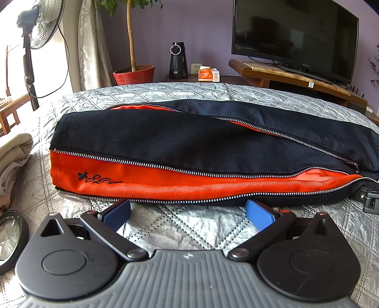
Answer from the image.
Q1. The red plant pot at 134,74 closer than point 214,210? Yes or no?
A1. no

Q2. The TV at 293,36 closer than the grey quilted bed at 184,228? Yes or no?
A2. no

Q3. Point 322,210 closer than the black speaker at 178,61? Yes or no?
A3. yes

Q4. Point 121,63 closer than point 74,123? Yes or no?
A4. no

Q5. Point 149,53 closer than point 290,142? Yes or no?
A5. no

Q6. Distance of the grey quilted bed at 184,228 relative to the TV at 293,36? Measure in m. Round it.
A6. 1.19

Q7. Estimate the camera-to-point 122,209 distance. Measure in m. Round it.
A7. 0.12

